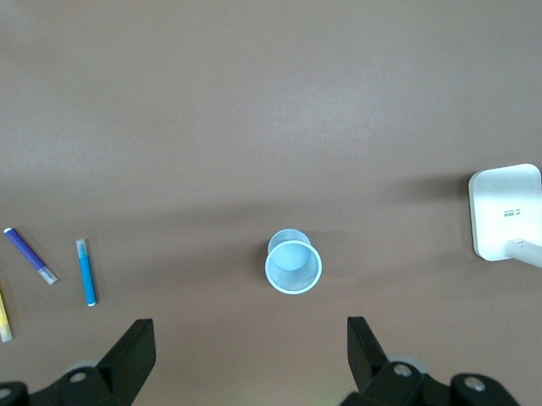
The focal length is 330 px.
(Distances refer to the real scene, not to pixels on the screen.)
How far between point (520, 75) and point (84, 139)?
0.781m

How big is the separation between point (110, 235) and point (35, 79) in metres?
0.309

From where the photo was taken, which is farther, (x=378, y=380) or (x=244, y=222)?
(x=244, y=222)

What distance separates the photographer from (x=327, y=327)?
63.8 cm

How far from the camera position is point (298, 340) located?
0.644 metres

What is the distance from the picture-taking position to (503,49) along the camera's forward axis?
1.826 feet

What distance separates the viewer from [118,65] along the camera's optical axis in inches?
22.59

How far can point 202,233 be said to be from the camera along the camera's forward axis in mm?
615

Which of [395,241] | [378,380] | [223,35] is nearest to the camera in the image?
[378,380]

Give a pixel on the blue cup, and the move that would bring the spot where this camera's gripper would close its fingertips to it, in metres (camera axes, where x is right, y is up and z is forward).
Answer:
[294,264], offset (0.051, -0.053, 0.451)

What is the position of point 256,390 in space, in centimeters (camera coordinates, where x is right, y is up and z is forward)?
(-3.4, -37.9, 66.1)

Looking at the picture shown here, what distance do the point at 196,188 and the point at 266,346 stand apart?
34.0 cm

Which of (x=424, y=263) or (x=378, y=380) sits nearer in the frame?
(x=378, y=380)

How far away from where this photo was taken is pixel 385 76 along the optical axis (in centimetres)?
56.7

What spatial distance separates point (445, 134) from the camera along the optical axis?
579 mm

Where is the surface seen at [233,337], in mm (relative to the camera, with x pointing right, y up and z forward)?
(-78, -264, 645)

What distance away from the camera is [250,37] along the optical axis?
56.3cm

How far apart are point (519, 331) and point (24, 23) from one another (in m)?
1.075
